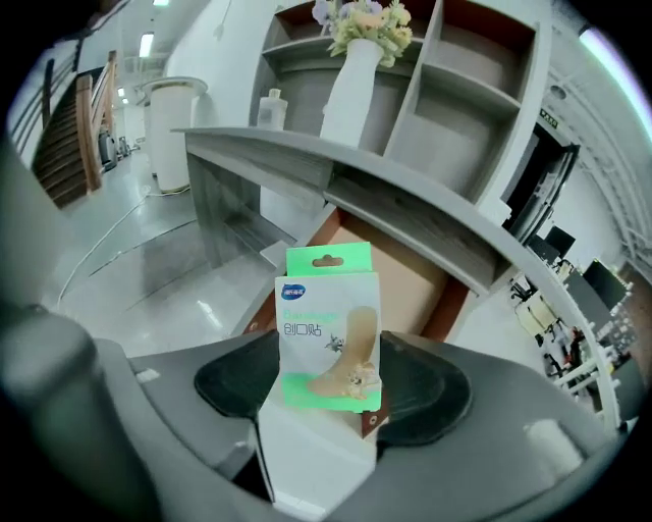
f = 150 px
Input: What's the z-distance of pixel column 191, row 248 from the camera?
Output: 63.4 cm.
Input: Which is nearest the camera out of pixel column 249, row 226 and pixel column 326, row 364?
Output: Pixel column 326, row 364.
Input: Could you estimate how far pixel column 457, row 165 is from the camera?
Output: 32.5 cm.
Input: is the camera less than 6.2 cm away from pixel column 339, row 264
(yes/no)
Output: No.
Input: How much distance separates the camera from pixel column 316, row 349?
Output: 9.0 cm.
